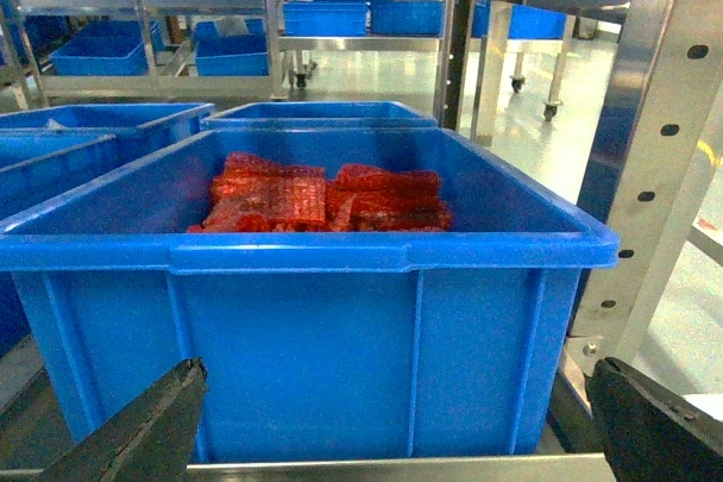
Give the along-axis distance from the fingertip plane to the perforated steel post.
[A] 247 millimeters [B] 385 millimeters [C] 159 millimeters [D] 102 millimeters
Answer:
A
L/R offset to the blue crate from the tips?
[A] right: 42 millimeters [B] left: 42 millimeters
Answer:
B
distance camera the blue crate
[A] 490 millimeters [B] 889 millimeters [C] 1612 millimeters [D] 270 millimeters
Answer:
D
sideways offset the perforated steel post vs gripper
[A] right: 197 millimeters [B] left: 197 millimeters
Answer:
A
